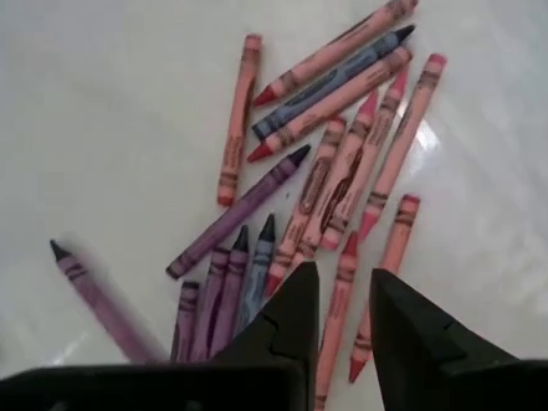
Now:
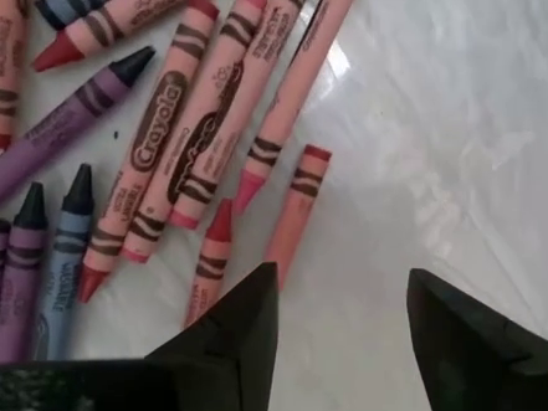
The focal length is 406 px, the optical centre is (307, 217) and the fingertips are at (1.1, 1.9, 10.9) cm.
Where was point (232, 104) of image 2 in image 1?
[357, 173]
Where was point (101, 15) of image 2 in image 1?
[283, 130]
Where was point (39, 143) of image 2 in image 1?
[249, 201]
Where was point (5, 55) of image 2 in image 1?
[235, 155]
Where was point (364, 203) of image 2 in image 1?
[447, 231]
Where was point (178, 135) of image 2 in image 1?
[325, 193]
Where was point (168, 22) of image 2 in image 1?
[319, 130]
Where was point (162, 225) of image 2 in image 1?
[315, 247]
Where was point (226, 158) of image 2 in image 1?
[354, 205]
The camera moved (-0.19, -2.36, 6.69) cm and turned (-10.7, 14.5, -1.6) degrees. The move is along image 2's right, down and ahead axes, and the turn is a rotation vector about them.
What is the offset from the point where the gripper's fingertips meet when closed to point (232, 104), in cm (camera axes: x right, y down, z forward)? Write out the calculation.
Same point in image 1: (357, 173)
Lens distortion: small
Without the rotation = (357, 173) rotated by (10.7, -14.5, 1.6) degrees = (256, 93)
Disparity in x = 256 - 232 = 24 px
Pixels from centre = 256 - 307 = -51 px
Depth = (focal length × move right - pixels from centre × move ahead) / disparity = (406 × (-0.19) - (-51) × 6.69) / 24 = (-77.14 - (-341.19)) / 24 = 264.05 / 24 = 11.0 cm
Right of the camera = (x - centre x) × depth / focal length = (232 - 307) × 11.0 / 406 = -2.0 cm
Down from the camera = (y - centre y) × depth / focal length = (104 - 217) × 11.0 / 406 = -3.1 cm
Offset = (right, down, depth) - fingertips = (-2.0, -3.1, 11.0) - (1.1, 1.9, 10.9) = (-3.1, -5.0, 0.1) cm
Would closing now pinch that exact spot? no
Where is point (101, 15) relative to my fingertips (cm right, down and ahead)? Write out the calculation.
Same point in image 1: (283, 130)
Lens distortion: small
Without the rotation = (283, 130) rotated by (10.7, -14.5, 1.6) degrees = (175, 37)
Disparity in x = 175 - 101 = 74 px
Pixels from centre = 175 - 307 = -132 px
Depth = (focal length × move right - pixels from centre × move ahead) / disparity = (406 × (-0.19) - (-132) × 6.69) / 74 = (-77.14 - (-883.08)) / 74 = 805.94 / 74 = 10.9 cm
Right of the camera = (x - centre x) × depth / focal length = (101 - 307) × 10.9 / 406 = -5.5 cm
Down from the camera = (y - centre y) × depth / focal length = (15 - 217) × 10.9 / 406 = -5.4 cm
Offset = (right, down, depth) - fingertips = (-5.5, -5.4, 10.9) - (1.1, 1.9, 10.9) = (-6.6, -7.3, 0.0) cm
Would closing now pinch that exact spot? no
